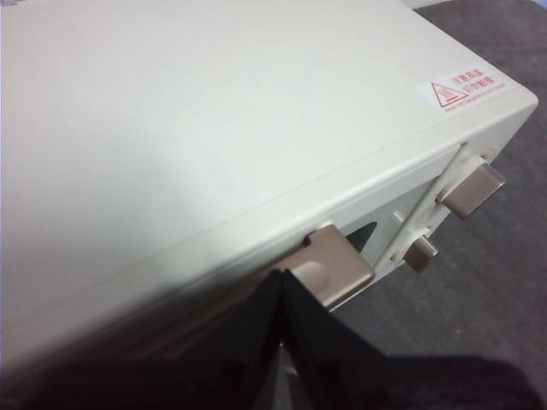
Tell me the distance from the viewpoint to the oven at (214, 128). 5.8 inches
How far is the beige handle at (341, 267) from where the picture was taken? 5.2 inches
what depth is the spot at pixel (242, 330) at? 3.5 inches
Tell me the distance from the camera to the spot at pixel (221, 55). 6.9 inches
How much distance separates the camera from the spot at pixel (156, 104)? 6.0 inches
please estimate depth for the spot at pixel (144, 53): 6.6 inches
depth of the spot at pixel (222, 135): 5.7 inches
